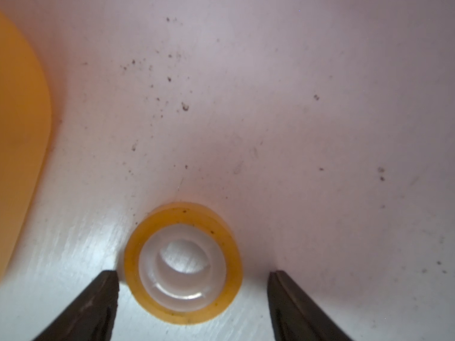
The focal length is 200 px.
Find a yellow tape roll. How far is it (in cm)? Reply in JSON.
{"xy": [184, 214], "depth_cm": 8.7}
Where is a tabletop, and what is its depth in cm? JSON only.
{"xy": [323, 113], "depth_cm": 8.3}
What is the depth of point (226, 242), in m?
0.089
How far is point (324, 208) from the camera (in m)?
0.089
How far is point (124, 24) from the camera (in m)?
0.081
